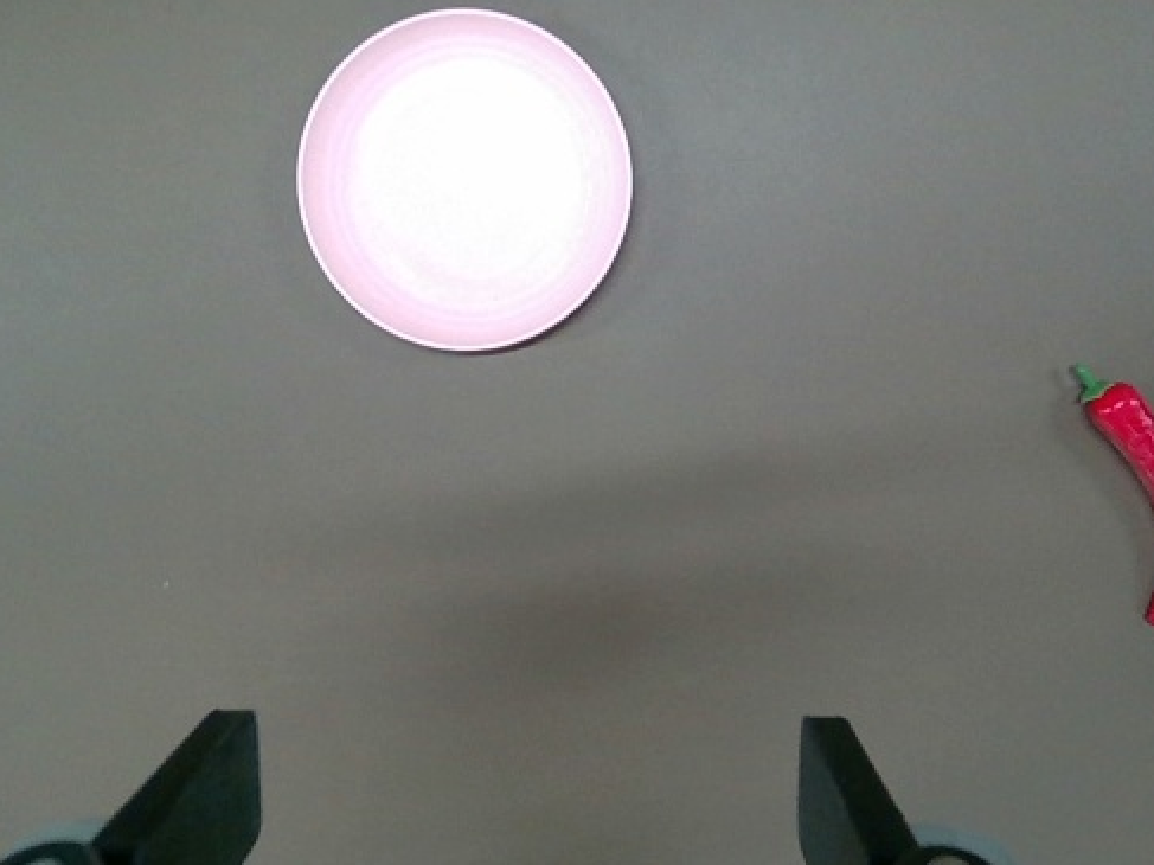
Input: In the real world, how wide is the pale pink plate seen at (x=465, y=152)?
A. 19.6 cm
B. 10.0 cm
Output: A
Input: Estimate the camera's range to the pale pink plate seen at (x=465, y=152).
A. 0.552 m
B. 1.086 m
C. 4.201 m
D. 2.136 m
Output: A
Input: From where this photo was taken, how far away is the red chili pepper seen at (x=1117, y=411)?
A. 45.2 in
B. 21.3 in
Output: B
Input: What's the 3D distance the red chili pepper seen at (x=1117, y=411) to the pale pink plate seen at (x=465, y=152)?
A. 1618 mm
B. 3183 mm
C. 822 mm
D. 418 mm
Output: D
